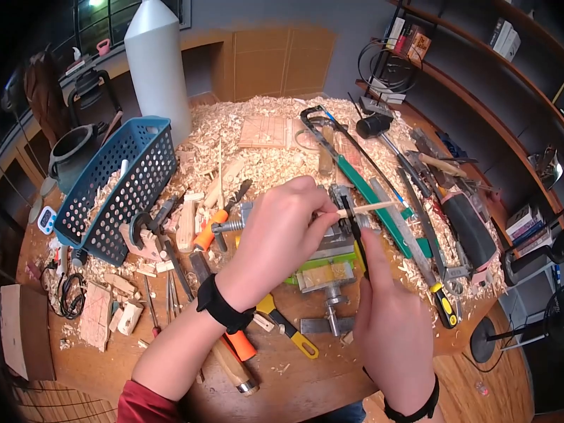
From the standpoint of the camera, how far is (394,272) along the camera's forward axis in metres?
0.364

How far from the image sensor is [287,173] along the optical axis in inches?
17.86

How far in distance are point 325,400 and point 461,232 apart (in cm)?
47.6

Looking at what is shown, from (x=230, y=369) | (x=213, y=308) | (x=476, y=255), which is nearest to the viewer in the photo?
(x=213, y=308)

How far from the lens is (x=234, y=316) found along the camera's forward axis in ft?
0.590

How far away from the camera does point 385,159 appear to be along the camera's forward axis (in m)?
0.499

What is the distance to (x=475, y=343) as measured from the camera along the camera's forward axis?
2.491ft

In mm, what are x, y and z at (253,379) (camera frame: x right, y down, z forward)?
(-46, 232, 235)

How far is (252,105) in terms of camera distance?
606 mm

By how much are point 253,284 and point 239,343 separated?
147 millimetres

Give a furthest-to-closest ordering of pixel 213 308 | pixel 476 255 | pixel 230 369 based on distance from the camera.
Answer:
1. pixel 476 255
2. pixel 230 369
3. pixel 213 308

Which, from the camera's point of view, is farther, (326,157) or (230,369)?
(326,157)

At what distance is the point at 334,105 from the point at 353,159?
29.0 centimetres

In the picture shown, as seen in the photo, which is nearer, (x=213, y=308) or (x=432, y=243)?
(x=213, y=308)

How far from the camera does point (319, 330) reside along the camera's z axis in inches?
11.50

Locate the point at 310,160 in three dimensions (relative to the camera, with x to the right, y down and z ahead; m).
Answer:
(0.058, -0.109, 0.453)

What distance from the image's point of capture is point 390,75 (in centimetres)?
141.3

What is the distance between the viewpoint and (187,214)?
36.7 cm

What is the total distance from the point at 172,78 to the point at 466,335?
86.7cm

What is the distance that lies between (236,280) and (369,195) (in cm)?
31.7

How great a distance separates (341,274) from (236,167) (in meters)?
0.290

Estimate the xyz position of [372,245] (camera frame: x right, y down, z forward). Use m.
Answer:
(0.088, 0.032, 0.197)
